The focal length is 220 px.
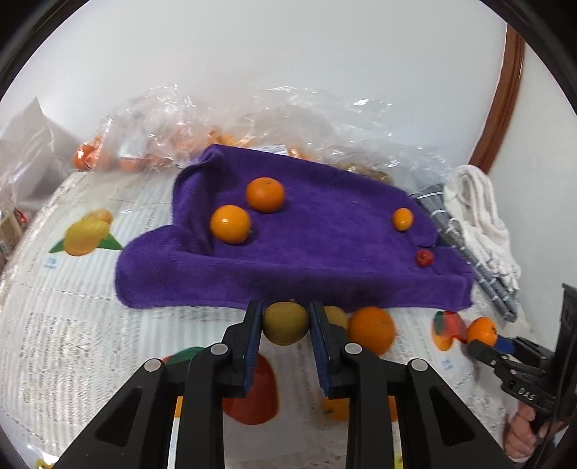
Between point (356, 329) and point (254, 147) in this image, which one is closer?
point (356, 329)

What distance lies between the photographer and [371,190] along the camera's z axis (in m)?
0.334

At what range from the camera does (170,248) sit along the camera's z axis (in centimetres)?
12.4

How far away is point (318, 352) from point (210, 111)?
1.135 feet

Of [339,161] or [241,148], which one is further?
[339,161]

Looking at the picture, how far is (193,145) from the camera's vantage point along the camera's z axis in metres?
0.245

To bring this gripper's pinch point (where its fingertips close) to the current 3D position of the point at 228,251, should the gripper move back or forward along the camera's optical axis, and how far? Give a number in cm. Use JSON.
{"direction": "forward", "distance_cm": 5.1}

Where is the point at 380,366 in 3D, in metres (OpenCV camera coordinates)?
(0.033, 0.040, 0.065)

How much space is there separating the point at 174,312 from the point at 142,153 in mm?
215

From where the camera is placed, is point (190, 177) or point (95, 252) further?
point (190, 177)

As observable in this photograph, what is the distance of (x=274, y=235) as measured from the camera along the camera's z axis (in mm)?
211

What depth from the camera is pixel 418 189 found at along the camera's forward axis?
41.5 centimetres

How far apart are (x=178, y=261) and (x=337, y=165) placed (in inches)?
11.49

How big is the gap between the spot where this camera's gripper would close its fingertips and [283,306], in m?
0.018

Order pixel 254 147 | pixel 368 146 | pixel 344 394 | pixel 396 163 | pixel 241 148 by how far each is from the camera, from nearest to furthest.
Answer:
pixel 344 394 < pixel 241 148 < pixel 254 147 < pixel 396 163 < pixel 368 146

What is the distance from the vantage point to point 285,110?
0.310m

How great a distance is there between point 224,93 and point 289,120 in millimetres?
128

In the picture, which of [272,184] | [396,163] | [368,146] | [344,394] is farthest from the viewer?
[368,146]

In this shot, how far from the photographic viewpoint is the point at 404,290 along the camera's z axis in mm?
179

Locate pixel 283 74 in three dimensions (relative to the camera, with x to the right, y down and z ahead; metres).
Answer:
(-0.002, -0.307, 0.299)

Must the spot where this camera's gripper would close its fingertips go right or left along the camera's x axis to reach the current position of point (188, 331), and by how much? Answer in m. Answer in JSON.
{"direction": "left", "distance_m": 0.063}

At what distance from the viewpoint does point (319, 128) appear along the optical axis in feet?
1.080

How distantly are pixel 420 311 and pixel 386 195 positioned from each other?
0.215 m

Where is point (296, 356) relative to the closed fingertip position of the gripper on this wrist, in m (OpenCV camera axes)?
(0.008, 0.037, 0.008)

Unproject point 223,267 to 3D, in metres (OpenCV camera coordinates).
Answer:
(-0.037, 0.010, 0.131)

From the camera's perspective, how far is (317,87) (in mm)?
321

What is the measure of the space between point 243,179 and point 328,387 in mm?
260
